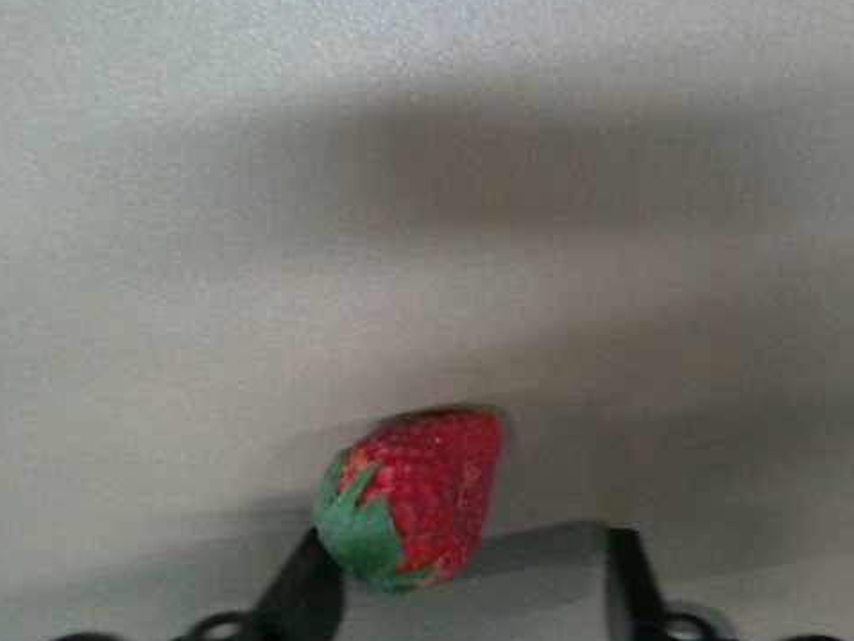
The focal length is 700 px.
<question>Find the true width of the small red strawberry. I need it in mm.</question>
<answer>approx. 32 mm</answer>
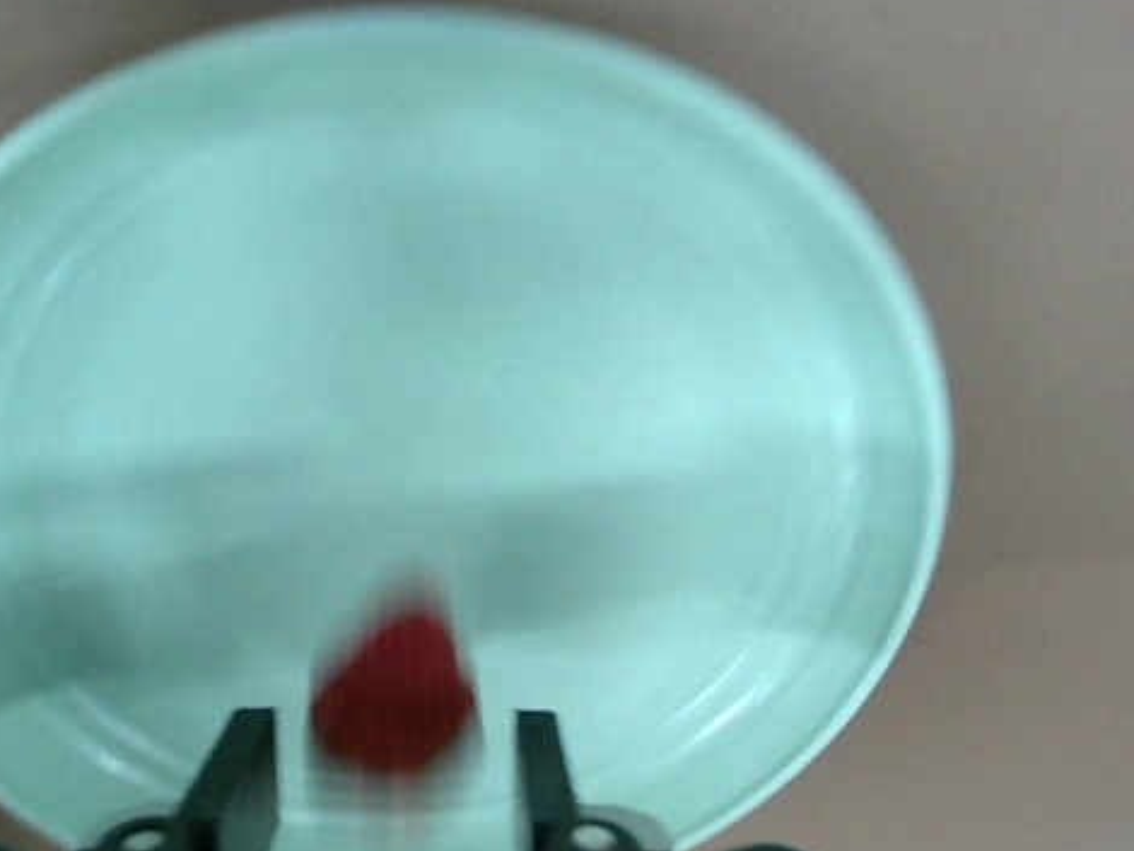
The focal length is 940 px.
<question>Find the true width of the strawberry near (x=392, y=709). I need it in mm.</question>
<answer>approx. 30 mm</answer>
